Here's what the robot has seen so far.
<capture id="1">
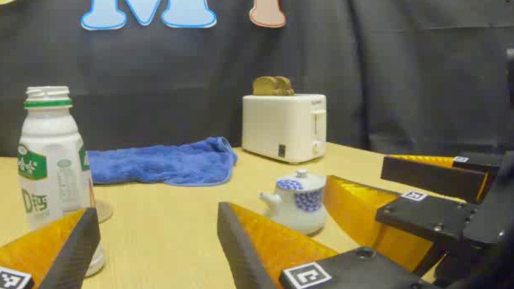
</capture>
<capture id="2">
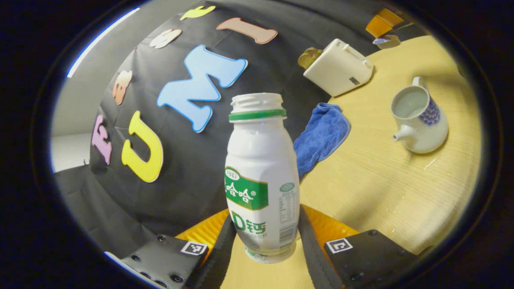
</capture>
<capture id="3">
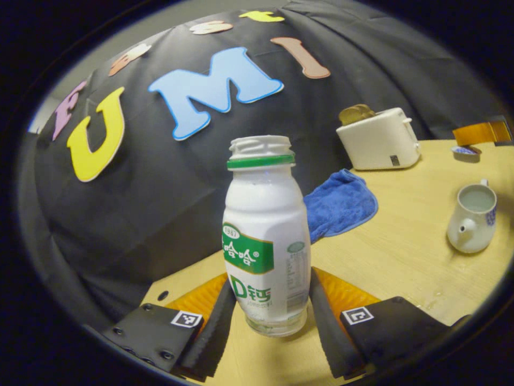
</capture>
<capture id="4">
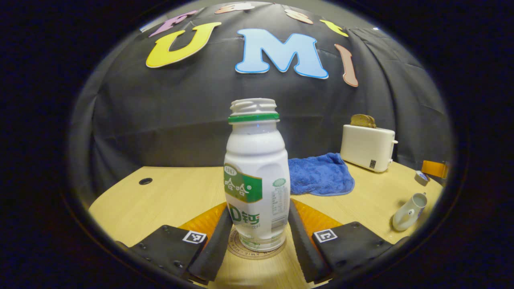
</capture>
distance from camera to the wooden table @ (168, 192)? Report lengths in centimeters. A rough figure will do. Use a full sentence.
The image puts the wooden table @ (168, 192) at a depth of 28 centimeters.
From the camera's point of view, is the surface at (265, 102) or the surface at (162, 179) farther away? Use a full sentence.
Of the surface at (162, 179) and the surface at (265, 102), the one with the larger depth is the surface at (162, 179).
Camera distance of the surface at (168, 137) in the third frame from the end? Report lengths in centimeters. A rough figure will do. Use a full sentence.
From where the picture was taken, the surface at (168, 137) in the third frame from the end is about 57 centimeters away.
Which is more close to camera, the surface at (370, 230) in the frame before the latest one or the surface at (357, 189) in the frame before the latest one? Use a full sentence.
Of the surface at (370, 230) in the frame before the latest one and the surface at (357, 189) in the frame before the latest one, the lower depth value goes to the surface at (370, 230) in the frame before the latest one.
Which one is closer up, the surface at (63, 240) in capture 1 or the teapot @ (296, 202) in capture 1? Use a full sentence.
For the surface at (63, 240) in capture 1 versus the teapot @ (296, 202) in capture 1, closer to the camera is the surface at (63, 240) in capture 1.
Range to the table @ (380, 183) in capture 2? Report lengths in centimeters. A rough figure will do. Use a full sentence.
The distance between the camera and the table @ (380, 183) in capture 2 comes out to 14 centimeters.
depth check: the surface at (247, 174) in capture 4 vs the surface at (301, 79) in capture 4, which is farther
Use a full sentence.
As for the surface at (247, 174) in capture 4 and the surface at (301, 79) in capture 4, the farther away is the surface at (301, 79) in capture 4.
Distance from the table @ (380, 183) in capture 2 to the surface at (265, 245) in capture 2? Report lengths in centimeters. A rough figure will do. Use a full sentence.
The straight-line distance between the surface at (265, 245) in capture 2 and the table @ (380, 183) in capture 2 is 18 centimeters.
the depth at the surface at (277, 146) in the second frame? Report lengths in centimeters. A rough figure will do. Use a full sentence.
Looking through the camera, the surface at (277, 146) in the second frame is about 9 centimeters away.
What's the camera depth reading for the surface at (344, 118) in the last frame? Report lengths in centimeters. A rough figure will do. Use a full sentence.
The estimated depth of the surface at (344, 118) in the last frame from the camera is 46 centimeters.
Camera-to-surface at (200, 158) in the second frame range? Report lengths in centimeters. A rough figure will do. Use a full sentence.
The surface at (200, 158) in the second frame lies at roughly 58 centimeters from the camera.
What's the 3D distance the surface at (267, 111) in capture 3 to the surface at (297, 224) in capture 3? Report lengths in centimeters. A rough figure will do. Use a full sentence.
The distance separating the surface at (267, 111) in capture 3 and the surface at (297, 224) in capture 3 is roughly 47 centimeters.
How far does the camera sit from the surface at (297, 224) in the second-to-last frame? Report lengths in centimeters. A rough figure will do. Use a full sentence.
The estimated depth of the surface at (297, 224) in the second-to-last frame from the camera is 9 centimeters.
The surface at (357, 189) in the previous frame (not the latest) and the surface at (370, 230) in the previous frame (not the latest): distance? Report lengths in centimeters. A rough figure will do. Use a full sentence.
The straight-line distance between the surface at (357, 189) in the previous frame (not the latest) and the surface at (370, 230) in the previous frame (not the latest) is 14 centimeters.
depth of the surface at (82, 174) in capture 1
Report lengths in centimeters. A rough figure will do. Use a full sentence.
Looking through the camera, the surface at (82, 174) in capture 1 is about 18 centimeters away.
